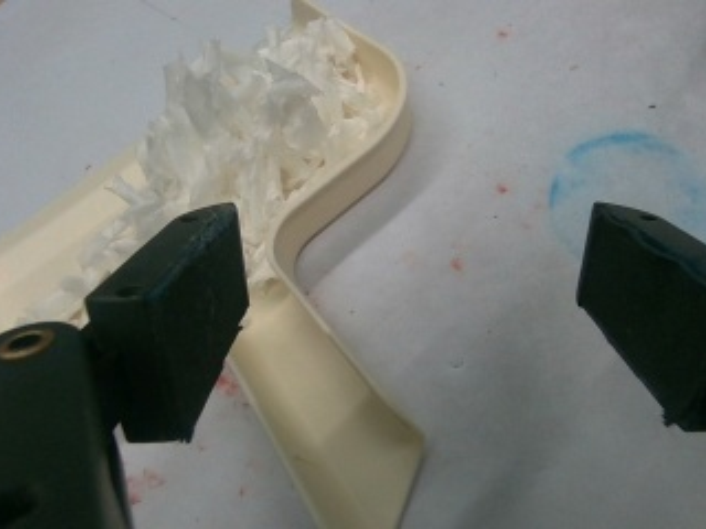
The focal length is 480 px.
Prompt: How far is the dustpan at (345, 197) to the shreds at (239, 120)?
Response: 0.04 metres

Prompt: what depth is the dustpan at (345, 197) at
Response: About 0.15 metres from the camera.

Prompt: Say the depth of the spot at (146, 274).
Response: 0.08 metres or so.

